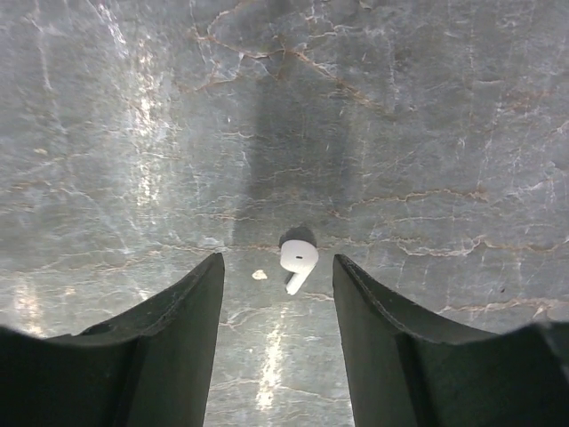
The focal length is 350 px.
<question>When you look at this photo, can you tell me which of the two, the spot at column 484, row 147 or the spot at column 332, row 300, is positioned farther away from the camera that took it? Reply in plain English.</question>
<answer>The spot at column 332, row 300.</answer>
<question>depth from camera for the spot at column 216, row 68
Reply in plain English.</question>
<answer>Depth: 5.3 in.</answer>
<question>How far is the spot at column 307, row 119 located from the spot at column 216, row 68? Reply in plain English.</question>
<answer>About 1.6 in.</answer>
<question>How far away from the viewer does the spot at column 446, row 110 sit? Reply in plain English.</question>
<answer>5.7 in or so.</answer>
